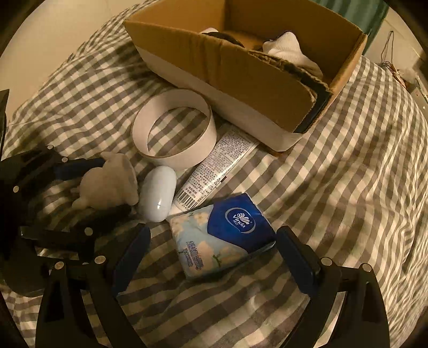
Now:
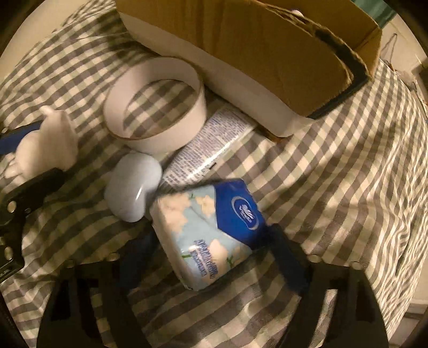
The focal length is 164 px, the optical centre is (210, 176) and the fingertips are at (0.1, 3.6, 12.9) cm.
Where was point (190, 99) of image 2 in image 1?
[203, 124]
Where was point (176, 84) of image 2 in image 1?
[190, 111]
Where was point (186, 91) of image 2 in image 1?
[199, 118]
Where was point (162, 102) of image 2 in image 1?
[179, 127]
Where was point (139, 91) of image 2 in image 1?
[159, 117]
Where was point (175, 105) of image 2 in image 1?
[190, 129]
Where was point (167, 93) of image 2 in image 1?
[183, 119]
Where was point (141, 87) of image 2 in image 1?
[161, 115]
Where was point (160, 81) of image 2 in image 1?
[177, 109]
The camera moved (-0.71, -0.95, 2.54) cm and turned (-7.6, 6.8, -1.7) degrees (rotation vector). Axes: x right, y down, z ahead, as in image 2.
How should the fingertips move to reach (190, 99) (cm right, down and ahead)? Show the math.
In image 1: (203, 124)
Lens distortion: small
With the camera's turn undone = (203, 124) rotated by (7.6, -6.8, 1.7) degrees = (184, 98)
Disparity in x = 184 - 190 = -6 px, too small to triangulate
Estimated depth ~ 13.5 cm
Right of the camera ~ -1.8 cm
Down from the camera ~ -6.8 cm
From the fingertips = (right, down, depth) - fingertips = (-1.8, -6.8, 13.5) - (0.1, 3.6, 12.9) = (-1.9, -10.4, 0.6) cm
Between the fingers? no
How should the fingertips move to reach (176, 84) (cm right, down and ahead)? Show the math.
In image 1: (190, 111)
Lens distortion: too large to triangulate
Estimated depth ~ 13.7 cm
Right of the camera ~ -3.3 cm
Down from the camera ~ -8.7 cm
From the fingertips = (right, down, depth) - fingertips = (-3.3, -8.7, 13.7) - (0.1, 3.6, 12.9) = (-3.4, -12.3, 0.8) cm
Between the fingers? no
